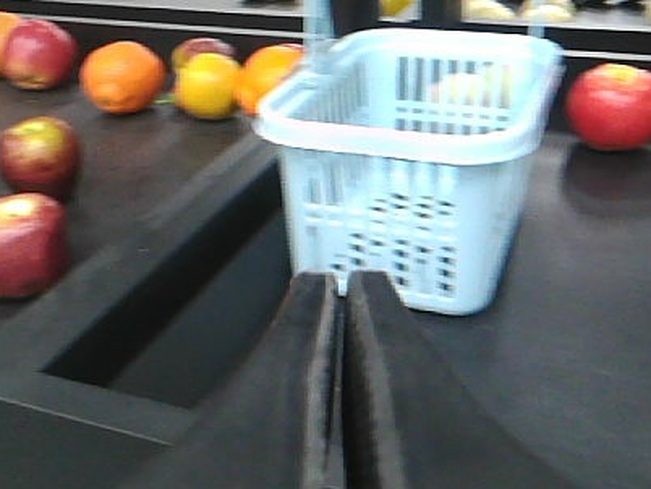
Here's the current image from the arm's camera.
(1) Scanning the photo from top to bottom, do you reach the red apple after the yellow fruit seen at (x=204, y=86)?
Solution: yes
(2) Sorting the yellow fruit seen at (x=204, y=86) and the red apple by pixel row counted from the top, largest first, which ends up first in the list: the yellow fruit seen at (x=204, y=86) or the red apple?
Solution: the red apple
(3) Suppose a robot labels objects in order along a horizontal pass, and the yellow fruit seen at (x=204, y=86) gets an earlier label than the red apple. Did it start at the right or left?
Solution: right
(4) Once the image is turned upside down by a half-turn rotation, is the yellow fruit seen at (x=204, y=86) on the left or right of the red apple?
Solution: left
